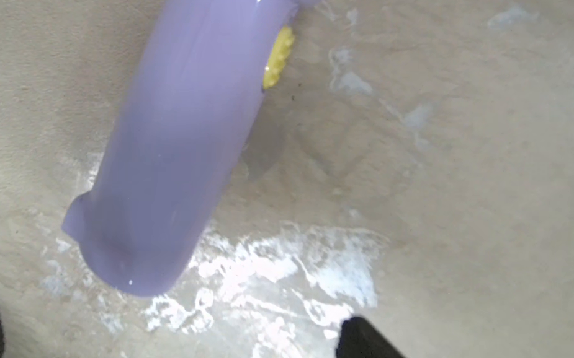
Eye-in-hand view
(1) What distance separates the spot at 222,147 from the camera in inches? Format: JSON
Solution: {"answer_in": 4.2}
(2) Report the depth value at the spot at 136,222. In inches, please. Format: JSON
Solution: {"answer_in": 4.2}
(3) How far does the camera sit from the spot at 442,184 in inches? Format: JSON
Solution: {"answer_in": 6.0}
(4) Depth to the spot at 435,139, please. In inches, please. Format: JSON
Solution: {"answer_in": 5.8}
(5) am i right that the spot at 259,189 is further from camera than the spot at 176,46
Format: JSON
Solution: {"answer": true}
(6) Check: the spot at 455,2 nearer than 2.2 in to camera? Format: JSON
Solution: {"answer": false}
